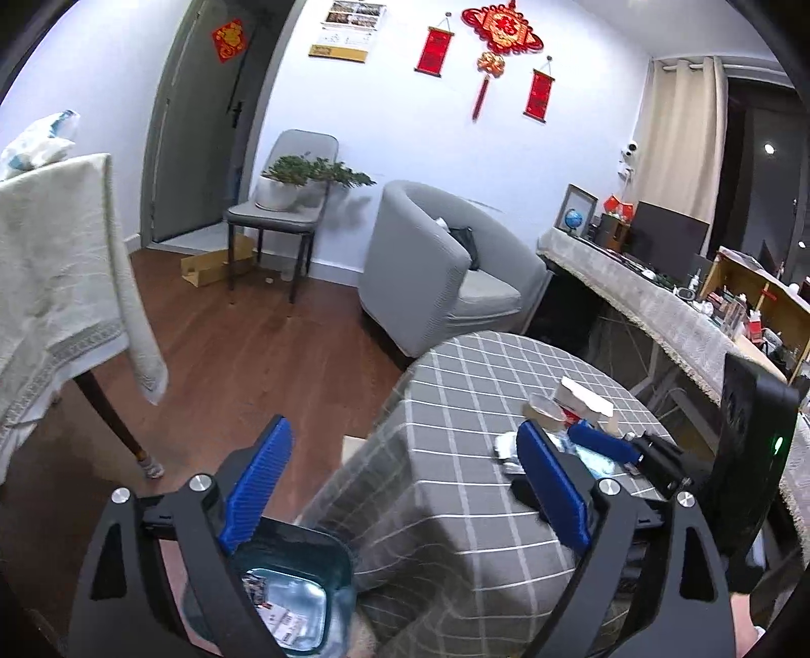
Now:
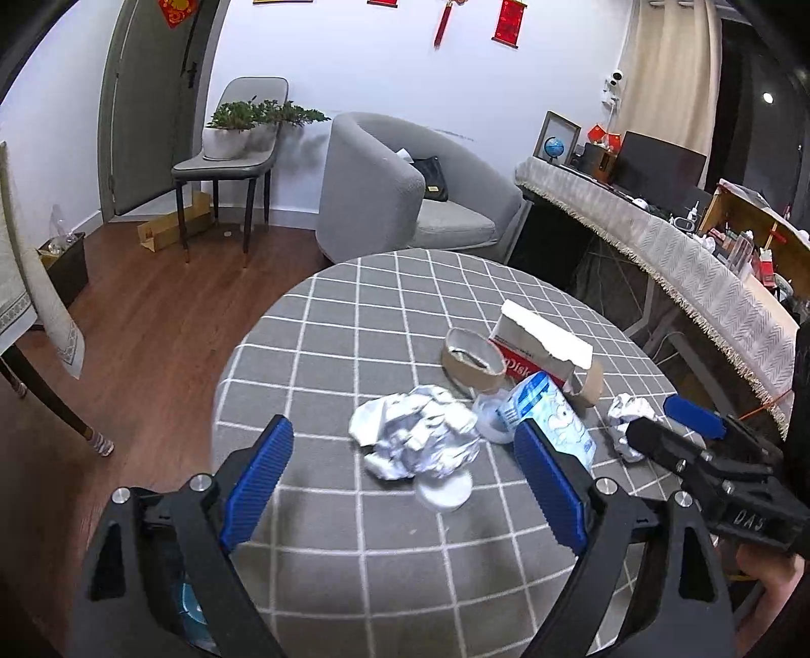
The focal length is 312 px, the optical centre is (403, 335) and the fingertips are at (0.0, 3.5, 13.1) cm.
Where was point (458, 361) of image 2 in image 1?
[540, 413]
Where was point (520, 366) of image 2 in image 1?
[567, 416]
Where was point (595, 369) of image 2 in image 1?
[614, 419]
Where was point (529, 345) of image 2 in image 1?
[573, 403]
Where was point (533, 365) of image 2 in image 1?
[575, 415]
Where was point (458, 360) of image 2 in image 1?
[539, 412]
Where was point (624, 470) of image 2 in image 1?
[630, 479]
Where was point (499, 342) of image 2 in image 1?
[556, 401]
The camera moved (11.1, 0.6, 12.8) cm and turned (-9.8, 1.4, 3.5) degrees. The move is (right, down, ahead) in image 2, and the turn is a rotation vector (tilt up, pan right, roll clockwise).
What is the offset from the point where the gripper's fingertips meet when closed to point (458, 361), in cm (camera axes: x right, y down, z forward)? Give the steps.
In image 1: (540, 413)
Lens distortion: too large to triangulate
Estimated depth ≈ 20.4 cm
Right of the camera = (x - centre x) × depth / focal length = (458 - 403) × 20.4 / 312 = 3.6 cm
Down from the camera = (y - centre y) × depth / focal length = (361 - 335) × 20.4 / 312 = 1.7 cm
From the fingertips = (right, down, depth) - fingertips = (3.6, 1.7, 20.4) - (0.0, 3.5, 13.1) = (3.6, -1.8, 7.3) cm
Between the fingers? no
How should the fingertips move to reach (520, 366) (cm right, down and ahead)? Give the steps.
In image 1: (567, 416)
Lens distortion: too large to triangulate
Estimated depth ≈ 23.9 cm
Right of the camera ≈ 9.5 cm
Down from the camera ≈ 2.5 cm
From the fingertips = (right, down, depth) - fingertips = (9.5, 2.5, 23.9) - (0.0, 3.5, 13.1) = (9.5, -1.0, 10.8) cm
Between the fingers? no
